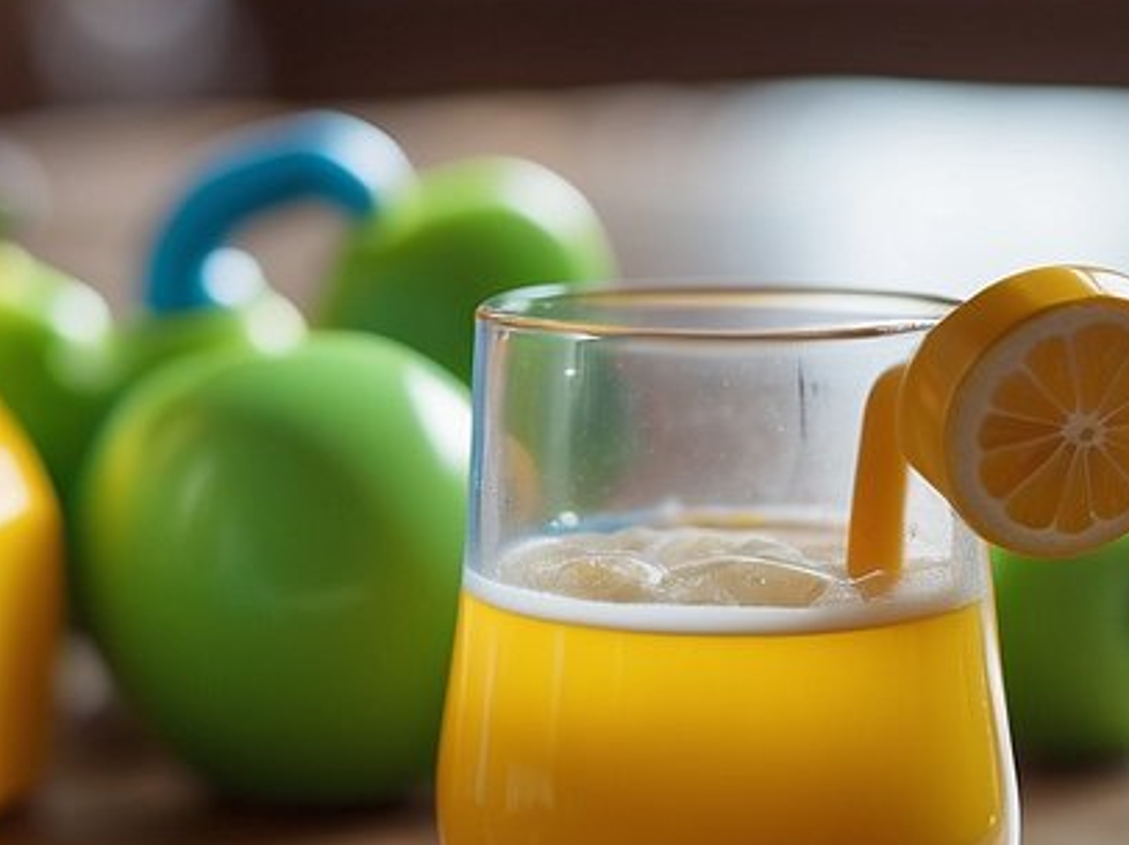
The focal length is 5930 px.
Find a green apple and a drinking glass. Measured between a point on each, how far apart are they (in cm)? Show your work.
Green apple: at (282, 565), depth: about 81.7 cm
Drinking glass: at (718, 712), depth: about 64.0 cm
Offset in the image plane: about 3.4 cm
Depth offset = 81.7 - 64.0 = 17.7 cm
Straight-line distance = sqrt(offset in the image plane^2 + depth offset^2) = sqrt(3.4^2 + 17.7^2) = 18.0 cm
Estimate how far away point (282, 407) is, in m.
0.824
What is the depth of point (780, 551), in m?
0.655
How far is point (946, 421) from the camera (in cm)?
62.9
